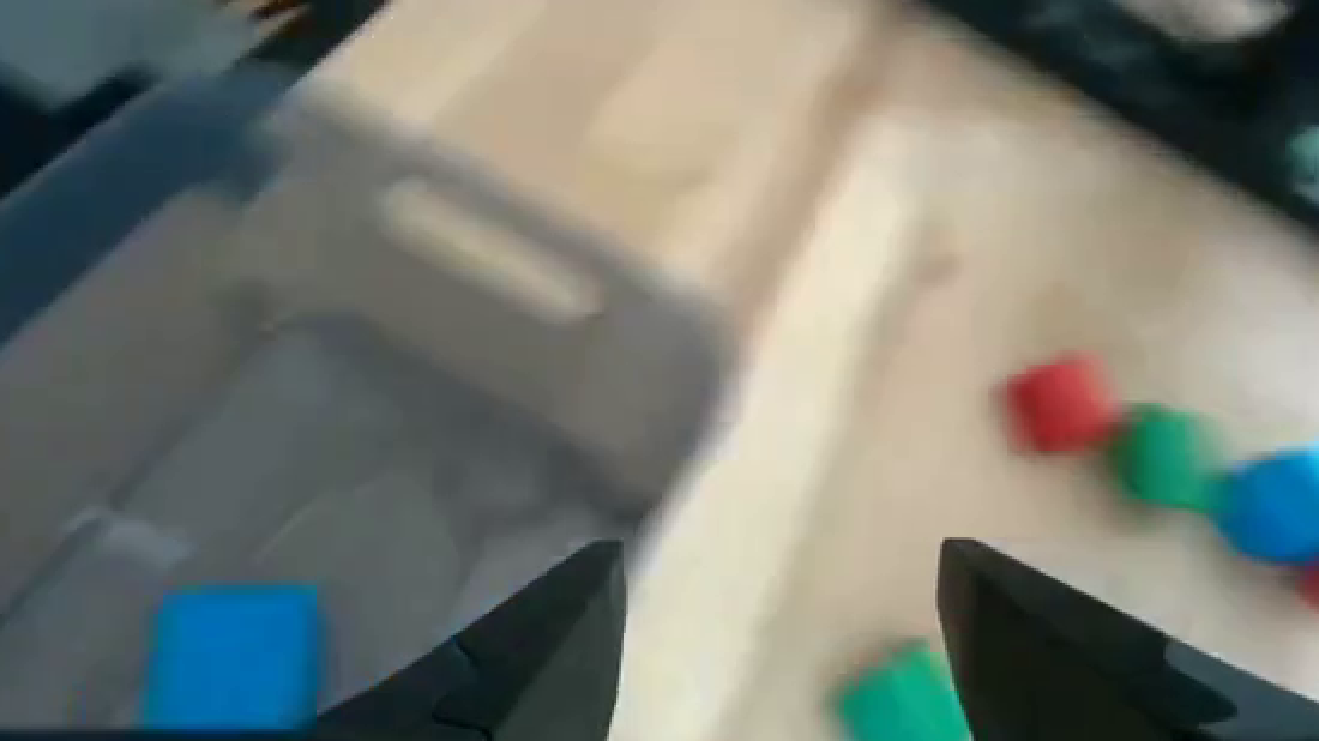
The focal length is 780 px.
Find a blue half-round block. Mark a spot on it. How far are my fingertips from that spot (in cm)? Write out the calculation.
Where the fingertips would meet: pixel (781, 568), depth ≈ 10.9 cm
Blue half-round block: pixel (1301, 495), depth ≈ 28.6 cm
Forward = object depth - fingertip depth = 28.6 - 10.9 = 17.7 cm
Right of the fingertips ≈ 21.1 cm
Down from the fingertips ≈ 0.4 cm
Straight-line distance = sqrt(forward^2 + right^2 + down^2) = sqrt(17.7^2 + 21.1^2 + 0.4^2) = 27.5 cm
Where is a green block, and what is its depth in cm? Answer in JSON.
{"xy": [900, 708], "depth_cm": 22.0}
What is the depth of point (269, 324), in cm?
22.7
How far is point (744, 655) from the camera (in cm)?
22.8
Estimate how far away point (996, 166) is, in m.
0.351
